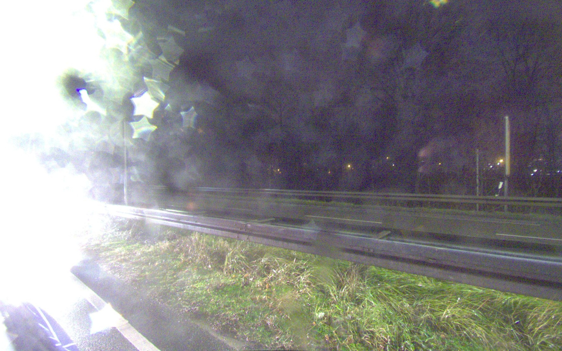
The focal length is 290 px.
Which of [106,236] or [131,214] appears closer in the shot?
[131,214]

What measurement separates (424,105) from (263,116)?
32.2 m

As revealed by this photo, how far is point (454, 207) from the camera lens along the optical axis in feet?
44.8

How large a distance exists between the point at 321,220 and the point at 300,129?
2672 cm

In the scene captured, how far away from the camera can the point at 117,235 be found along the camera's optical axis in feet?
26.2

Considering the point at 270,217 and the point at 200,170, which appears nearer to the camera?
the point at 270,217

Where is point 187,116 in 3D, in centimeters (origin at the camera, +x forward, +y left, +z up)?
(6400, 1949, 1239)

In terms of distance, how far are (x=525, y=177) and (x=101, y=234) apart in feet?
59.0

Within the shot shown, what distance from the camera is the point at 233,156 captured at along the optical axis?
162 ft

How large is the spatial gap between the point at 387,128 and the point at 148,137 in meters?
62.5

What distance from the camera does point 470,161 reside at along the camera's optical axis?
1465 cm

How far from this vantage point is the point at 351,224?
9071mm

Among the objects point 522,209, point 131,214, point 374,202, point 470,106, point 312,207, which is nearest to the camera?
point 131,214

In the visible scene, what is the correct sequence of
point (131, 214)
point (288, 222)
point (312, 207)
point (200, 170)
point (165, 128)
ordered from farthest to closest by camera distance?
point (165, 128) > point (200, 170) > point (312, 207) > point (288, 222) > point (131, 214)

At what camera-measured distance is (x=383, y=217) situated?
11.0 metres

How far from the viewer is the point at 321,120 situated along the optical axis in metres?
32.9

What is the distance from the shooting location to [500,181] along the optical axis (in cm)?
1173

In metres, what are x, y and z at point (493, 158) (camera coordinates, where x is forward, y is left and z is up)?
(11.45, -8.52, 0.63)

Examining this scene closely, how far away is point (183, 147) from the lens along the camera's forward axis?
55.6 meters

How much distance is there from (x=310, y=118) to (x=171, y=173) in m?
17.8

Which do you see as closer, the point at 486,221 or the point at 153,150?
the point at 486,221

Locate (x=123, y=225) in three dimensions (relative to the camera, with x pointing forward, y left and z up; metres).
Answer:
(8.07, 4.23, -1.36)

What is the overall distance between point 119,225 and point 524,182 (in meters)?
16.0
